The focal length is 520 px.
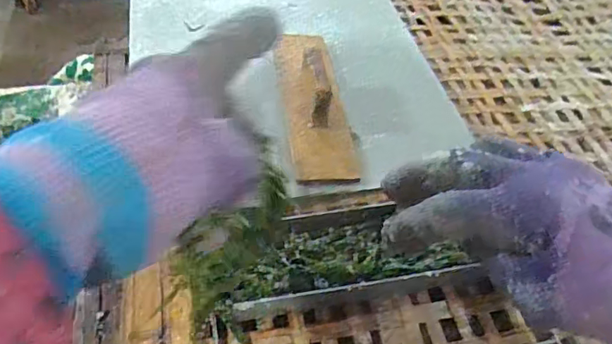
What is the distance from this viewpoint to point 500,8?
24.67 inches

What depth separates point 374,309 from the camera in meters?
0.339

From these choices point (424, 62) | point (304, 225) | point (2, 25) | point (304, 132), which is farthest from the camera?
point (2, 25)

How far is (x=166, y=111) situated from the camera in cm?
17.7

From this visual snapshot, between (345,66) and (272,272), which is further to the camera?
(345,66)

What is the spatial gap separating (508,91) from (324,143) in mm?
217

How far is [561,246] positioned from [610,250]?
0.018 m

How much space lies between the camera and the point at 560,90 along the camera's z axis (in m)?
0.528

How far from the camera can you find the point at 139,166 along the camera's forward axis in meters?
0.164

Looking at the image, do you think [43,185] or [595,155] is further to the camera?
[595,155]

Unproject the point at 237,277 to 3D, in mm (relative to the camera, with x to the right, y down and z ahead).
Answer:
(-43, 66, 328)

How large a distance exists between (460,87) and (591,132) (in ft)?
0.417

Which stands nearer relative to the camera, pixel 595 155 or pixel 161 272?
pixel 161 272

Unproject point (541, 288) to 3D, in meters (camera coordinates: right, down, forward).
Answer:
(0.097, 0.048, 0.216)

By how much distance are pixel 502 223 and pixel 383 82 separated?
0.939 feet

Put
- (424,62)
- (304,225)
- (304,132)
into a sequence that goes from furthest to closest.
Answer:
(424,62) > (304,132) > (304,225)

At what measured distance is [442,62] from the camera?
21.09 inches

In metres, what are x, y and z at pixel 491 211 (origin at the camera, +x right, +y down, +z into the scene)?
(0.078, 0.017, 0.220)

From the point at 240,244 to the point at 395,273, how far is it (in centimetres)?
10.3

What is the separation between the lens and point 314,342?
12.83 inches

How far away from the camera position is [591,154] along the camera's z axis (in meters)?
0.467

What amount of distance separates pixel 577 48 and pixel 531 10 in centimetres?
7.7

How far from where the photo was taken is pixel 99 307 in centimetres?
40.7
